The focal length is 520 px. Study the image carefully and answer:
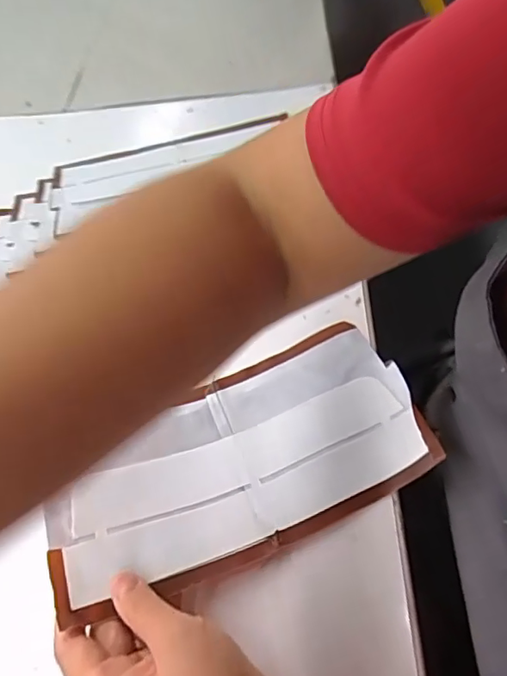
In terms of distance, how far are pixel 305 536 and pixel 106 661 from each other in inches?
4.81

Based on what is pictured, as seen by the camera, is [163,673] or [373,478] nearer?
[163,673]

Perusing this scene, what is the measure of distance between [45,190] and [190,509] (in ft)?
1.21

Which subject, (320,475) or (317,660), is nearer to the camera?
(317,660)

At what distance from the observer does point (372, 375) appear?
0.37 meters

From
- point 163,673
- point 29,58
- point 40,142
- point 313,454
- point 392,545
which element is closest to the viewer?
point 163,673

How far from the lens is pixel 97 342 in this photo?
0.600 feet

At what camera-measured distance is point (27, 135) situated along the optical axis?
1.954ft

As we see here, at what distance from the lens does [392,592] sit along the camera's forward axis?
0.31m

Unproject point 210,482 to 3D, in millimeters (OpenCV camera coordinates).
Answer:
(-27, 91, 340)

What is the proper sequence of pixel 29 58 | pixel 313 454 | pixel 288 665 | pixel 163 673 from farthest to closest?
pixel 29 58, pixel 313 454, pixel 288 665, pixel 163 673

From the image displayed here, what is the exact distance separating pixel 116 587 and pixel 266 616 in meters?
0.08

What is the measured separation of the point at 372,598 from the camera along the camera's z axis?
0.30 meters

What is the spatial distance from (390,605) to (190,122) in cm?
51.3

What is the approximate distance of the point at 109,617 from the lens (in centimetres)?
28.4

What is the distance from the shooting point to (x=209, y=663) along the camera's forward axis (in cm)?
24.8

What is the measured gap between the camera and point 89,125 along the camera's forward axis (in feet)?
1.98

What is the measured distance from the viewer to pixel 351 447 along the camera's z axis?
1.142ft

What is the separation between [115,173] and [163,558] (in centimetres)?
38.3

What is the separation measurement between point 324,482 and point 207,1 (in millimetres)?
769

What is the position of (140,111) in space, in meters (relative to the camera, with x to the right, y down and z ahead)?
(-0.130, -0.262, 0.599)

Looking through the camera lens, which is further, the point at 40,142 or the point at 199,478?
the point at 40,142

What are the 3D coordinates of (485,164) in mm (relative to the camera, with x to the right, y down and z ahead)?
(86, -64, 186)
